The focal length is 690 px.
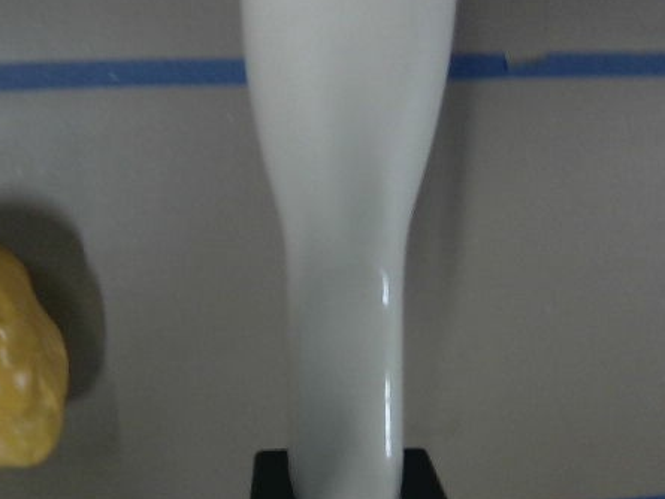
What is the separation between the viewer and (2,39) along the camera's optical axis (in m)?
0.23

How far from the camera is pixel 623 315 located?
32.6cm

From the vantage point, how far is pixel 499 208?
0.29m

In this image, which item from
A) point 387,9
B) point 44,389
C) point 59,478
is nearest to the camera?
point 387,9

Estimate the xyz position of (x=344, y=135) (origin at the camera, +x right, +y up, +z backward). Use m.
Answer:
(0.002, 0.019, -0.117)

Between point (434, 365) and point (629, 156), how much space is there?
4.76 inches

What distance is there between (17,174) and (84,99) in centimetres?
3.8

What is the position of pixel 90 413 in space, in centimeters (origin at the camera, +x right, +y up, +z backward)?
(-10.5, -7.1, -29.4)

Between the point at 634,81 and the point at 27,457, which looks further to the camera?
the point at 634,81

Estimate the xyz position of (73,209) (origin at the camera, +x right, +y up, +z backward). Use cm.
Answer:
(-9.7, 1.5, -25.6)

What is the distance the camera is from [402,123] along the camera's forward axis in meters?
0.12

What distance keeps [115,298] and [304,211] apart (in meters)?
0.17

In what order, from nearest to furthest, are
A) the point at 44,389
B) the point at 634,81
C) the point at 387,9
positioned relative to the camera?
the point at 387,9, the point at 44,389, the point at 634,81

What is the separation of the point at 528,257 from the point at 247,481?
0.17m

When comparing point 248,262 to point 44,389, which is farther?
point 248,262

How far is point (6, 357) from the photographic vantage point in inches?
9.34

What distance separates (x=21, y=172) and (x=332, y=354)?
0.17 m

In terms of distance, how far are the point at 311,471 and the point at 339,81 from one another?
7.2cm

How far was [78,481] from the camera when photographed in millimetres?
308

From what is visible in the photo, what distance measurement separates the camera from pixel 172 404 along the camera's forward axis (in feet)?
0.98

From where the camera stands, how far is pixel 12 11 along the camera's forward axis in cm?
22.4

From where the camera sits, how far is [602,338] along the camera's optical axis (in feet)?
1.08

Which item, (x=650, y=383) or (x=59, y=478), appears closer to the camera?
(x=59, y=478)
